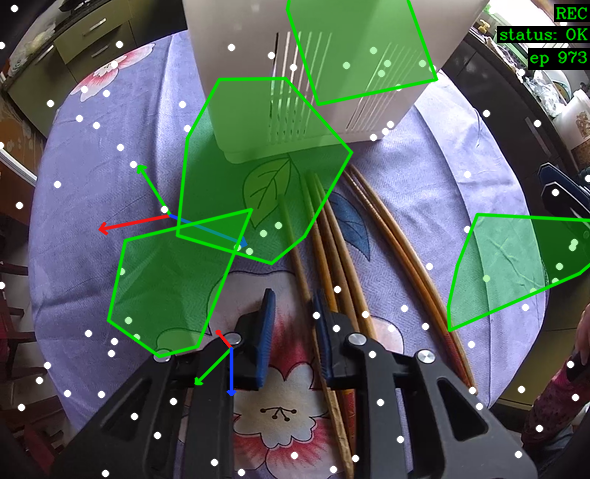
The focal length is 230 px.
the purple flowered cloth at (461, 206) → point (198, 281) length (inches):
8.6
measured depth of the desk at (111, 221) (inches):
4.9
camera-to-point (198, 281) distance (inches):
4.9
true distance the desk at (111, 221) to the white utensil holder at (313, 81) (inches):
6.3
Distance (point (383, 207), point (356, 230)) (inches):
1.0
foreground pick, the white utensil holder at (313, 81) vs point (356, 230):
white utensil holder at (313, 81)
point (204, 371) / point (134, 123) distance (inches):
8.1
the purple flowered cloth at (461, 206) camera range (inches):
6.4
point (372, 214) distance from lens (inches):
5.8
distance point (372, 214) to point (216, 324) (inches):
4.8
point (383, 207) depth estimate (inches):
5.7
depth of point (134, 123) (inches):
5.8
